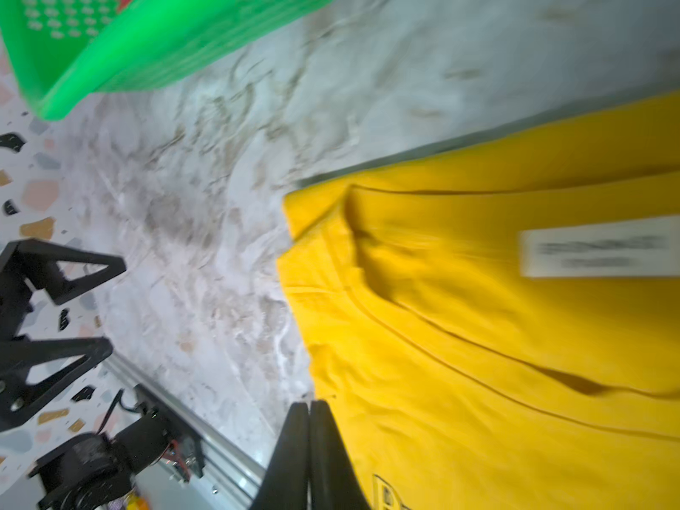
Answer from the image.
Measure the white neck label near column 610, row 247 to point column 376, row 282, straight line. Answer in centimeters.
Best guess: 8.9 cm.
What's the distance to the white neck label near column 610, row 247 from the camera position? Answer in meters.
Approximately 0.107 m.
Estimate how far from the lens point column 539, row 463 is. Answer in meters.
The depth is 0.137 m.
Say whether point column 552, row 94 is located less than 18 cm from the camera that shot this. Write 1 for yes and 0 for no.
1
